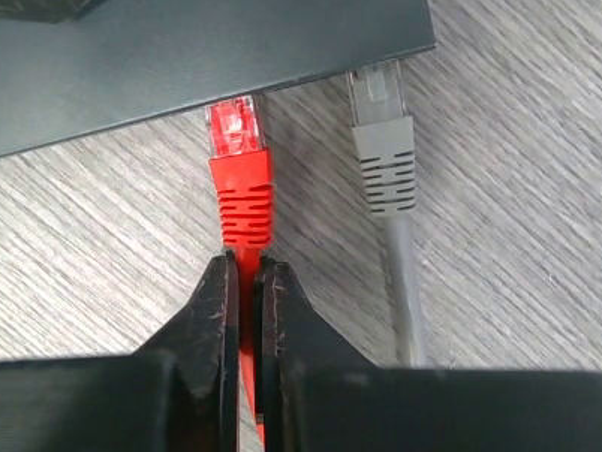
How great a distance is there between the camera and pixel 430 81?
0.140 metres

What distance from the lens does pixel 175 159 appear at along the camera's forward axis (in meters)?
0.147

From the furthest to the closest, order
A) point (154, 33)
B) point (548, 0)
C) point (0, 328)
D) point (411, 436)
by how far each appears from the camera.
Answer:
point (0, 328)
point (548, 0)
point (154, 33)
point (411, 436)

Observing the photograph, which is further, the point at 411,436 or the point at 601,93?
the point at 601,93

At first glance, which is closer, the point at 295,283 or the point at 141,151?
the point at 295,283

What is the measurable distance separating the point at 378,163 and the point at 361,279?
3.4 cm

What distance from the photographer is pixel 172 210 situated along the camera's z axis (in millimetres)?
150

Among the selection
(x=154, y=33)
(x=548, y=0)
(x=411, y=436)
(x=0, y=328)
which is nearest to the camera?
(x=411, y=436)

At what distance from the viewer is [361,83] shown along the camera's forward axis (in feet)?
0.414

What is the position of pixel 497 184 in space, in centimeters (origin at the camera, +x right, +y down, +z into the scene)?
(4.8, -1.0, 14.5)

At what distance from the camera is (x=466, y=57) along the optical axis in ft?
0.453

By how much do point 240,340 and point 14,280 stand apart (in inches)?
2.71

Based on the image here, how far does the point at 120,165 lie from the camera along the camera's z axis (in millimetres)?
148

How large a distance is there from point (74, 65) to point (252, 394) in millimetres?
85

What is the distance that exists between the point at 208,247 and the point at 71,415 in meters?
0.117

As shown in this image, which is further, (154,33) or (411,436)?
(154,33)

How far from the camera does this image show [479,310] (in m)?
0.153

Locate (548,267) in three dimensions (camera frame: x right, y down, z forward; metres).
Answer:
(0.061, 0.010, 0.149)

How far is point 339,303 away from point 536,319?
0.164ft

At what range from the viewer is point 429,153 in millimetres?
144

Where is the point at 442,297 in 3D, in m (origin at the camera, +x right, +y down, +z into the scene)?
(0.036, 0.018, 0.152)

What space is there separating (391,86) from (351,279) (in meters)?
0.051

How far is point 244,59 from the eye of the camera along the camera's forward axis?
4.54 inches
